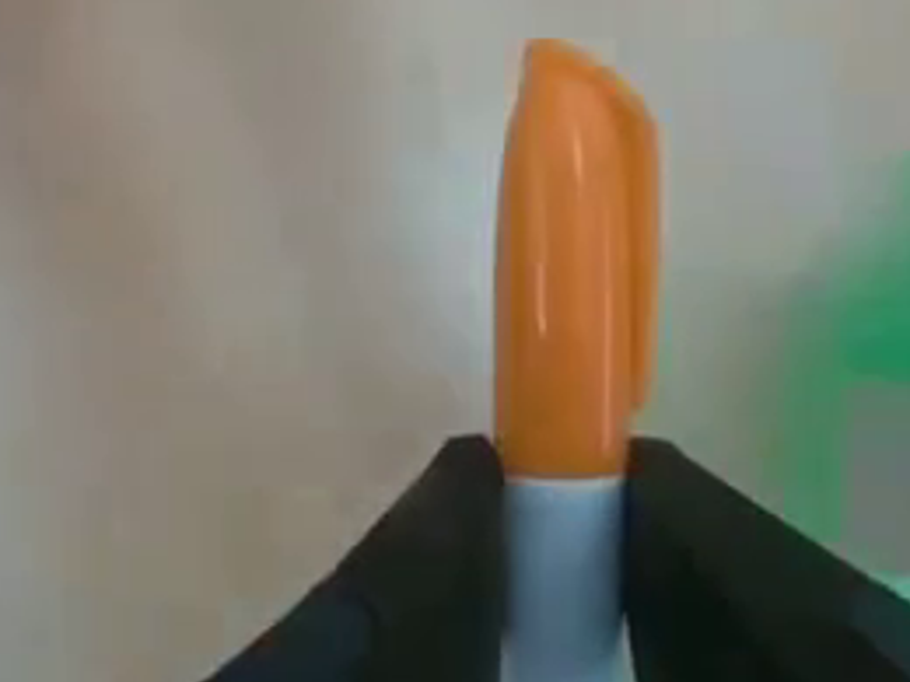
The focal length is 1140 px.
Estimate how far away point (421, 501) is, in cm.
9.0
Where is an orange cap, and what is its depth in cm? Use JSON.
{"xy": [575, 225], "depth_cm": 9.6}
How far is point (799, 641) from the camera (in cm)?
6.6
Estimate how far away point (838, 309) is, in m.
0.23
